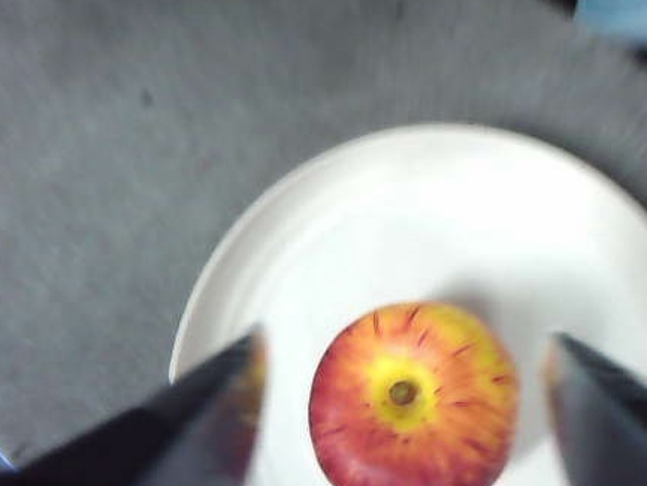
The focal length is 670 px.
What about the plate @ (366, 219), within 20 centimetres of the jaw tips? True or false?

True

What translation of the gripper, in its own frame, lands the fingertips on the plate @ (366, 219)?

1.7 centimetres to the left, 3.0 centimetres down, 14.6 centimetres forward

